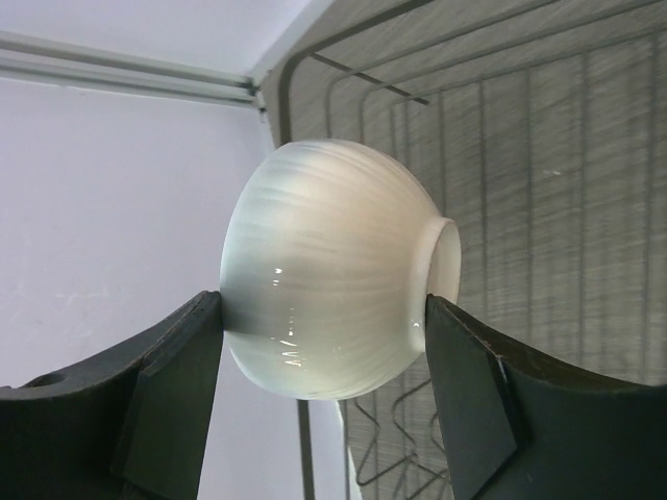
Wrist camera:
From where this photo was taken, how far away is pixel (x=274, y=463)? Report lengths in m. 0.463 m
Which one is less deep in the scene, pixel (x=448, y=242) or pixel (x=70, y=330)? pixel (x=448, y=242)
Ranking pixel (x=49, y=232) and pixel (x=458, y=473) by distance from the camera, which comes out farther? pixel (x=49, y=232)
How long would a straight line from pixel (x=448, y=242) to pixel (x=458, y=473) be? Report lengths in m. 0.078 m
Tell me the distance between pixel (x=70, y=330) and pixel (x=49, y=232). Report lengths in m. 0.094 m
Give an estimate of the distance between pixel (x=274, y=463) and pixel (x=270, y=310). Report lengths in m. 0.401 m
